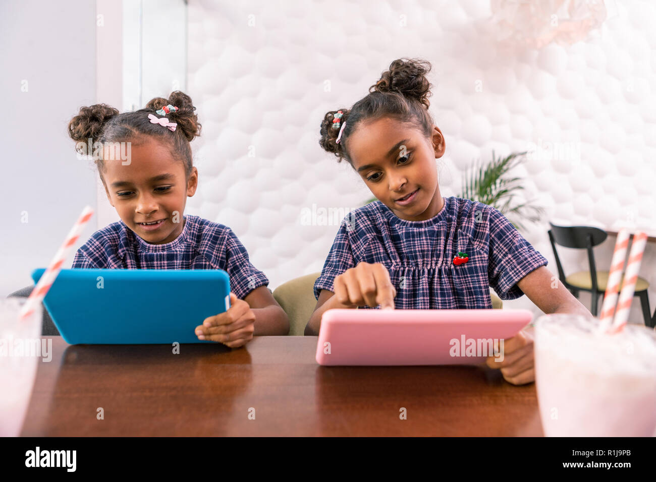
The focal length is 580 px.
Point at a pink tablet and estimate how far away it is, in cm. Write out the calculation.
Position in the image: (417, 336)
Opposite edges: (318, 342), (529, 322)
Size in pixels = sqrt((529 - 318)^2 + (342 - 322)^2) = 212 px
Physical size ≈ 22.1 cm
Depth = focal length * physical size / size in pixels = 580 * 22.1 / 212 = 60.5 cm
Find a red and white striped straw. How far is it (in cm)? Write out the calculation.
Position in the image: (56, 265)
Opposite edges: (21, 318), (90, 207)
Size in pixels = sqrt((90 - 21)^2 + (318 - 207)^2) = 131 px
Physical size ≈ 11.6 cm
Depth = focal length * physical size / size in pixels = 580 * 11.6 / 131 = 51.4 cm
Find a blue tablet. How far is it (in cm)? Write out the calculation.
Position in the image: (134, 304)
Opposite edges: (46, 308), (229, 300)
Size in pixels = sqrt((229 - 46)^2 + (308 - 300)^2) = 183 px
Physical size ≈ 22.0 cm
Depth = focal length * physical size / size in pixels = 580 * 22.0 / 183 = 69.7 cm
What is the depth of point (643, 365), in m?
0.45
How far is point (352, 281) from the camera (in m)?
0.70
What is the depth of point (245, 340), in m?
0.78
